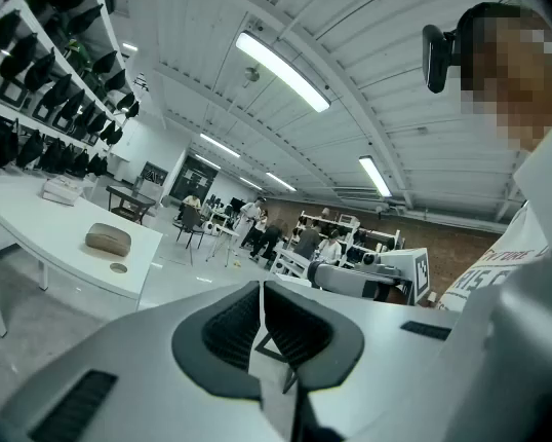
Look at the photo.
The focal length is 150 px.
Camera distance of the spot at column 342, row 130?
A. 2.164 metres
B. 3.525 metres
A.
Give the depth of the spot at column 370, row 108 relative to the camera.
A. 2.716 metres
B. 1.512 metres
B.
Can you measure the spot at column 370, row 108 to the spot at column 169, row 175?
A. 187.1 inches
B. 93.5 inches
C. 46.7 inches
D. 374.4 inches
A.
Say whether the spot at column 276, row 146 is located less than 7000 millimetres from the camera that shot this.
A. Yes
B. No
A.
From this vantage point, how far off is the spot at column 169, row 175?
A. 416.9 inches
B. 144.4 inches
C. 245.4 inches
B.
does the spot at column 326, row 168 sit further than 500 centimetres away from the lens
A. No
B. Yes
A.
